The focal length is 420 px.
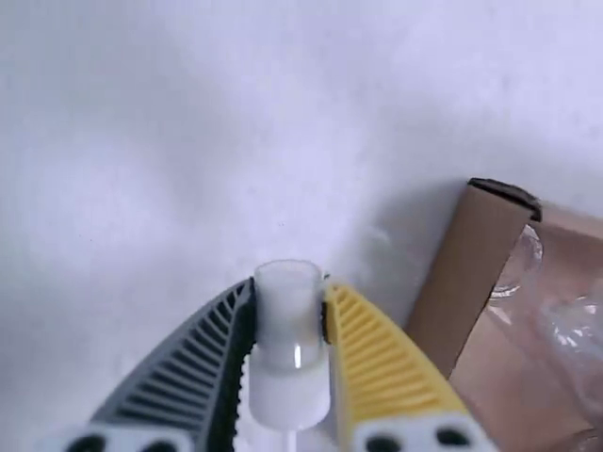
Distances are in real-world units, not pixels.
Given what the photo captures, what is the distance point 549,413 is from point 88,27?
26.7 cm

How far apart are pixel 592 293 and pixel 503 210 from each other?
85 millimetres

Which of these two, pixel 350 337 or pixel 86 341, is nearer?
pixel 350 337

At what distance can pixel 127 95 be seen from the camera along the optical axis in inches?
6.46

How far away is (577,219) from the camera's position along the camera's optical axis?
0.612 ft

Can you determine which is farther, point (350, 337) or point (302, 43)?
point (302, 43)

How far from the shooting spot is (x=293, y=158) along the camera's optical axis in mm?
174

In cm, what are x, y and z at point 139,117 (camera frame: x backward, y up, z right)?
(-16.7, 4.3, -6.3)

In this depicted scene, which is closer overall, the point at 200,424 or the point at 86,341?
the point at 200,424

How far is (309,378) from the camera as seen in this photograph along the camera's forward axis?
0.130 metres

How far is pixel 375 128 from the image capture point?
0.566 feet

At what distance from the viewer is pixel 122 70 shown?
0.161 metres

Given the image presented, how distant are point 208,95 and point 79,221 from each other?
75mm

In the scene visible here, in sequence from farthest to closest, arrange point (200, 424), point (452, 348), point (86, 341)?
point (86, 341) → point (452, 348) → point (200, 424)

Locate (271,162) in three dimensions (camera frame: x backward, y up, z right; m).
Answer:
(-0.174, 0.026, -0.012)

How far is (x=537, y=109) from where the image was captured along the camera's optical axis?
0.174 meters

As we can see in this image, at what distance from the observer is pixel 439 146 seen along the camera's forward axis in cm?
17.6

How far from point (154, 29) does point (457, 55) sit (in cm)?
11.6

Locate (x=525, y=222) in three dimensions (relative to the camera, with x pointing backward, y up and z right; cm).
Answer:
(-13.8, 0.1, 7.2)

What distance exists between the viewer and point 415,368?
0.097m

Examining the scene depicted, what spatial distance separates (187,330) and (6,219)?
120mm

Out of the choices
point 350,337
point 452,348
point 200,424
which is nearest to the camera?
point 200,424

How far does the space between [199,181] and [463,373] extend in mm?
152
